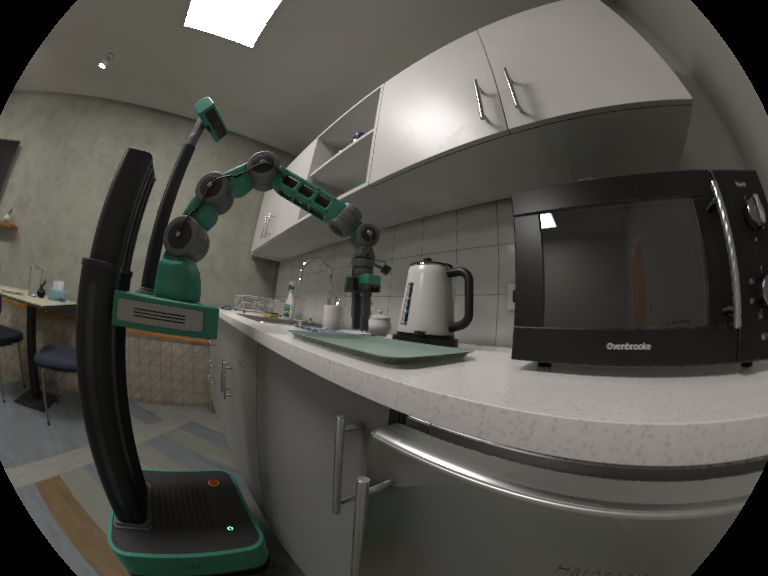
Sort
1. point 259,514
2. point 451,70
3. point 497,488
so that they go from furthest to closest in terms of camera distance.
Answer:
point 259,514 > point 451,70 > point 497,488

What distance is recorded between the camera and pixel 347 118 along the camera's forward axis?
115.1 centimetres

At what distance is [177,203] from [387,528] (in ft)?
8.054

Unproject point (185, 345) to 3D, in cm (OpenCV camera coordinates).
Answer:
(-165.6, 48.0, 162.7)

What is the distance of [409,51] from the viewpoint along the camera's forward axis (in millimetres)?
1104

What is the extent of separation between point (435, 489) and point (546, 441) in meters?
0.110

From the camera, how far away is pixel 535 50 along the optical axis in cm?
39.2

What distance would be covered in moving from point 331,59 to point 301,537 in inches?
90.95

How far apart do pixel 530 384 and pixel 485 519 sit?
140 millimetres

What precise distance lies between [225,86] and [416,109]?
1789mm

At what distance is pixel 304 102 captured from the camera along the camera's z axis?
1.604 metres

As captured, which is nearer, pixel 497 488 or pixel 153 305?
pixel 497 488

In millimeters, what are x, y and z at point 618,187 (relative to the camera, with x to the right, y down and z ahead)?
(318, -136, 220)

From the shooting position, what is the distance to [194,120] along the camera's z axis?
156.7 cm

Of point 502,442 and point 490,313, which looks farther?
point 490,313

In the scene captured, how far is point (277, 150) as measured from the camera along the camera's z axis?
2228 millimetres

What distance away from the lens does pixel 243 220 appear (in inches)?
79.82

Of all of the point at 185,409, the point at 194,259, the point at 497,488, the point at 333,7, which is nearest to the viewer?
the point at 497,488

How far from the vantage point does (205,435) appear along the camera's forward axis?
124.6cm

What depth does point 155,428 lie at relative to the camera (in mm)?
1044

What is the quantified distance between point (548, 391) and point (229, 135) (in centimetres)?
284.1

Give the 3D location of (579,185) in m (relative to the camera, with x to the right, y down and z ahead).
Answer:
(0.278, -0.146, 0.265)

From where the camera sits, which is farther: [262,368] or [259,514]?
[259,514]
